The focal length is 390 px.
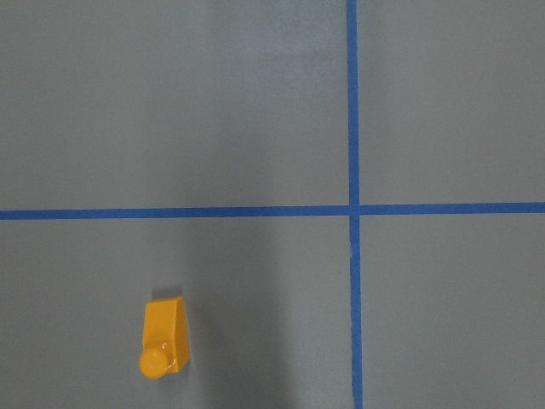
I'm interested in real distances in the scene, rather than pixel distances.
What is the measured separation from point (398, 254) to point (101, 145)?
0.320 m

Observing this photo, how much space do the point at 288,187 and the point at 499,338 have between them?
247 mm

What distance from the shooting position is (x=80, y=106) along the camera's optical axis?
0.412 m

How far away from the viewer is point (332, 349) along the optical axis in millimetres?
384

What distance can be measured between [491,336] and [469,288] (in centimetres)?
5.0

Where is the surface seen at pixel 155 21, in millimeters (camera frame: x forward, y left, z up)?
(408, 123, 188)

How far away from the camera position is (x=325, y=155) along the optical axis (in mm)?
390

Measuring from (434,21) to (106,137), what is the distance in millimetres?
349

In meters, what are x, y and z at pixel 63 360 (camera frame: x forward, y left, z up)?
(0.406, 0.217, -0.163)

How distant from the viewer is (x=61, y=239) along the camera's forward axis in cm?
41.0

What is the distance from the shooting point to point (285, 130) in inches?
15.50

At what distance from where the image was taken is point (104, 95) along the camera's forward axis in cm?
41.0

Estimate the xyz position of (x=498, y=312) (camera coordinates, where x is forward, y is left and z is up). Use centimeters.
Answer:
(37.2, -21.3, -10.3)

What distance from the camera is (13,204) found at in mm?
415

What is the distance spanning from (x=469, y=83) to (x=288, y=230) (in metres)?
0.226

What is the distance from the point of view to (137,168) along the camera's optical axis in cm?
40.5

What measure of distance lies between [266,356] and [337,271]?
10.9cm

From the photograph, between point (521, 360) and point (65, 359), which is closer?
point (521, 360)

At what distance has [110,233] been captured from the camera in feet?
1.331
